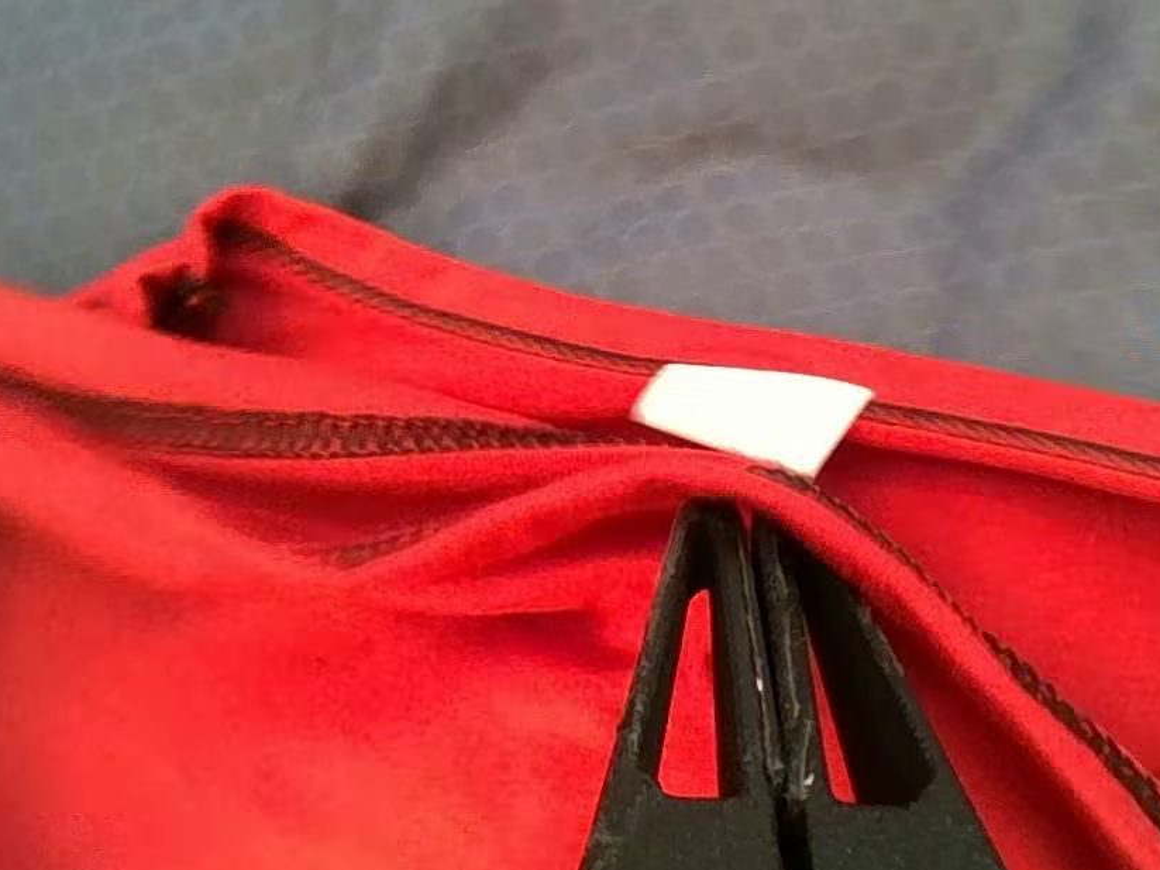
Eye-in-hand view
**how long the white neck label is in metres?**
0.027 metres

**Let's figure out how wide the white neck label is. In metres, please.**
0.012 metres

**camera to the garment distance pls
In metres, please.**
0.134 metres

